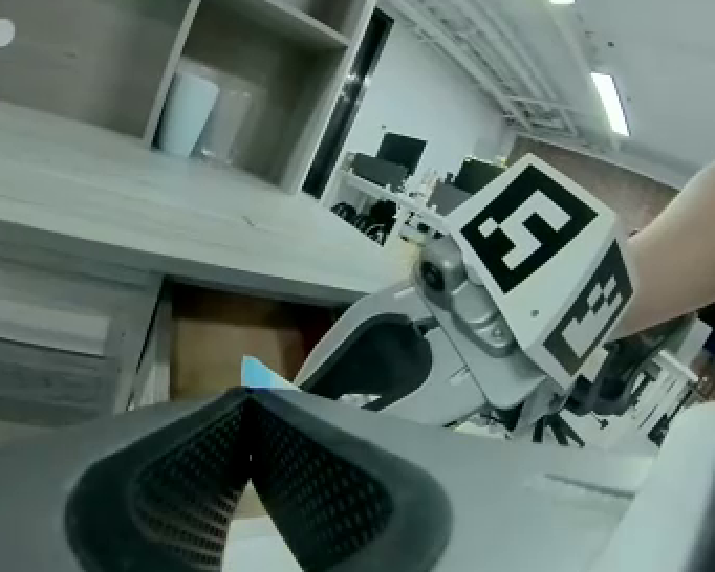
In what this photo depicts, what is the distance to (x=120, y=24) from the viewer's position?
0.304 meters

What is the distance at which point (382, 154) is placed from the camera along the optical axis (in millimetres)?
3409

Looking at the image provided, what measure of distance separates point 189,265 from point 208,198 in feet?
0.505

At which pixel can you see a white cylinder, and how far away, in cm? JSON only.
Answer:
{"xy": [187, 112], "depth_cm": 38.5}

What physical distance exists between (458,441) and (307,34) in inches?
22.98

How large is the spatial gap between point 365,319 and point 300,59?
21.91 inches

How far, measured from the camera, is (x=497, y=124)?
4.838 m

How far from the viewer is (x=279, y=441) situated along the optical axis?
93 millimetres

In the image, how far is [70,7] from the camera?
0.238 m

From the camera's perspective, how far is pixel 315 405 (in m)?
0.104

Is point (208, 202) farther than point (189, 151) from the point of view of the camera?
No

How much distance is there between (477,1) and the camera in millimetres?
2394

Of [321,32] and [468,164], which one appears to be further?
[468,164]

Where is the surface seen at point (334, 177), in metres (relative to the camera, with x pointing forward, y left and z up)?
(3.724, 0.237, 1.312)

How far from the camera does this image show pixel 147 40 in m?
0.345

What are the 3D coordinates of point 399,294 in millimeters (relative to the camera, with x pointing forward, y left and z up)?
(214, -27, -6)

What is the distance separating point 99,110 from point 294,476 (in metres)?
0.592

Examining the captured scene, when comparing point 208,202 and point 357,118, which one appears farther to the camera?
point 357,118
